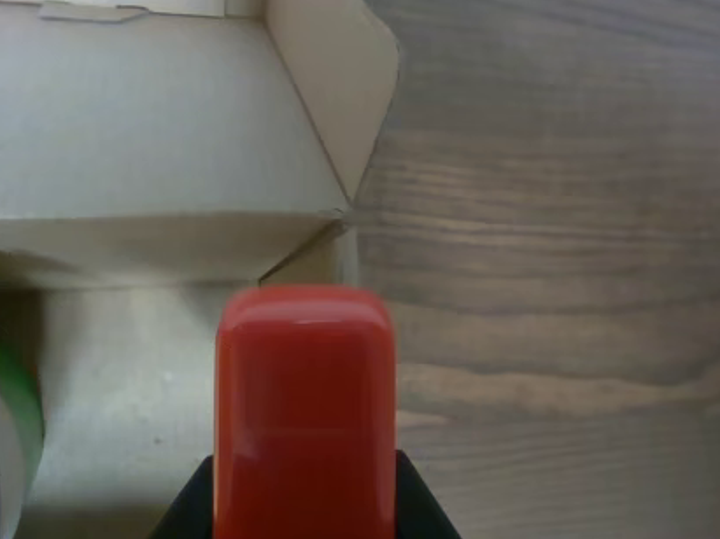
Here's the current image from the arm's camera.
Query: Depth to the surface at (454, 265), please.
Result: 25.7cm.
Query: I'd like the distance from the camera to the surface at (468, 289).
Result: 25.8cm.
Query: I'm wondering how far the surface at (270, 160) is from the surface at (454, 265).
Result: 13.2cm.
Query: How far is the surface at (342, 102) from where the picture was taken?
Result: 14.5cm.
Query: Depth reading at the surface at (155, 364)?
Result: 20.5cm.
